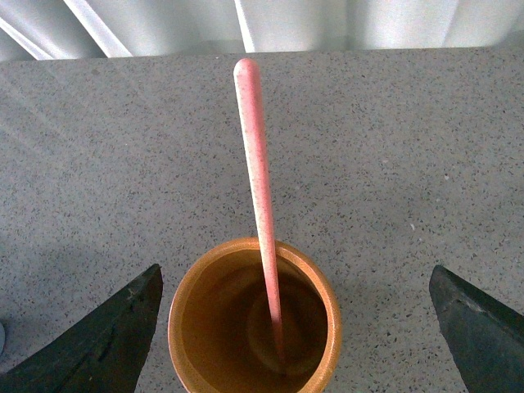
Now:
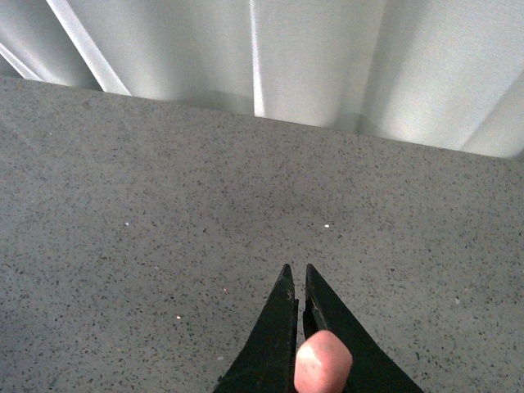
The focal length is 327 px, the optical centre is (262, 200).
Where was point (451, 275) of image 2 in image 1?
[439, 157]
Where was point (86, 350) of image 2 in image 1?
[131, 264]
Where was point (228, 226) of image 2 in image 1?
[234, 149]
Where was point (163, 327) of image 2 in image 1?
[191, 237]
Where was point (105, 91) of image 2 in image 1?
[109, 57]
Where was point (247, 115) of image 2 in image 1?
[239, 53]
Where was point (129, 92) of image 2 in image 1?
[131, 53]
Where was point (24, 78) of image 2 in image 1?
[37, 59]
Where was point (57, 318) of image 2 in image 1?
[104, 245]
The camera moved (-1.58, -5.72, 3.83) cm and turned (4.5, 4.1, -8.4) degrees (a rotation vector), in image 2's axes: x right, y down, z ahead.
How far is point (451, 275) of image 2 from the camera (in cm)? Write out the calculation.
Match in image 1: (439, 157)
Lens distortion: small
With the camera's turn undone = (439, 157) rotated by (-4.5, -4.1, 8.4) degrees = (412, 207)
Disparity in y = 207 − 275 = -68 px
Pixels from centre = 207 − 200 = 7 px
Depth = (focal length × move down − pixels from centre × move ahead) / disparity = (327 × (-5.72) − 7 × 3.83) / (-68) = (-1870.44 − 26.81) / (-68) = -1897.25 / (-68) = 27.9 cm
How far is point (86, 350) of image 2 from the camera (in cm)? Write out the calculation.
Match in image 1: (131, 264)
Lens distortion: small
With the camera's turn undone = (131, 264) rotated by (-4.5, -4.1, 8.4) degrees = (90, 271)
Disparity in y = 271 − 350 = -79 px
Pixels from centre = 271 − 200 = 71 px
Depth = (focal length × move down − pixels from centre × move ahead) / disparity = (327 × (-5.72) − 71 × 3.83) / (-79) = (-1870.44 − 271.93) / (-79) = -2142.37 / (-79) = 27.1 cm
